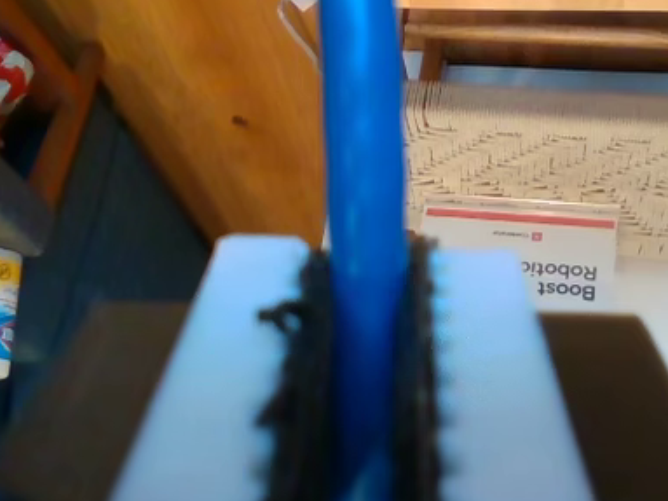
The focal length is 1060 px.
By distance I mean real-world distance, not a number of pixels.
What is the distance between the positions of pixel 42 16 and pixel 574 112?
110.6cm

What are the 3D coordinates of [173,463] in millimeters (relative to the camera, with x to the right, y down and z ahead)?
(-11, 14, 72)

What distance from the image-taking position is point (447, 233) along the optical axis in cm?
166.5

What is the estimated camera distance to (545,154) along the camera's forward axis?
4.925 feet

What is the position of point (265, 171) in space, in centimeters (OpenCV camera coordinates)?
(-15.5, -17.9, 244.0)

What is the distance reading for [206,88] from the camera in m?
2.185

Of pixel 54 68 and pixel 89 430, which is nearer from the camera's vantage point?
pixel 89 430

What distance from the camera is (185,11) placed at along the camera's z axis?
196.2 cm

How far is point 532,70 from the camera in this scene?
1.716 meters

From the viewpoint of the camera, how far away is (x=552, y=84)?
5.520ft

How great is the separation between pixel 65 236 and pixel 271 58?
543mm

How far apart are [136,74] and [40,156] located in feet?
0.848

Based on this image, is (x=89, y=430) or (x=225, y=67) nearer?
(x=89, y=430)

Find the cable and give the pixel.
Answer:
[351, 114]

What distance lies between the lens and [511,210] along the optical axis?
164.9 centimetres

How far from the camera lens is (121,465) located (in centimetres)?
7.2

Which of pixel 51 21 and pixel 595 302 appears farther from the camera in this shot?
pixel 51 21

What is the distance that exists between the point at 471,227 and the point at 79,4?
868 millimetres
